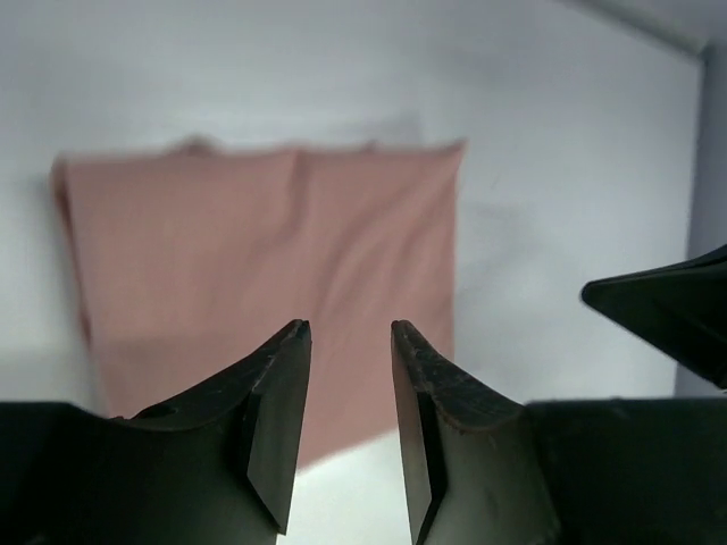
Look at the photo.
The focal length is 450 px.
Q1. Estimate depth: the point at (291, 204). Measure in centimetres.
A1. 28.7 cm

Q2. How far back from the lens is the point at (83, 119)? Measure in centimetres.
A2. 22.2 cm

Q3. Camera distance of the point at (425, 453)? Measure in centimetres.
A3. 6.9 cm

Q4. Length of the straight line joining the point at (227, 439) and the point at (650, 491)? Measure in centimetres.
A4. 5.2 cm

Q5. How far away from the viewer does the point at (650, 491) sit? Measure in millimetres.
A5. 30 mm

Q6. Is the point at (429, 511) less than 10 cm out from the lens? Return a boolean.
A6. true

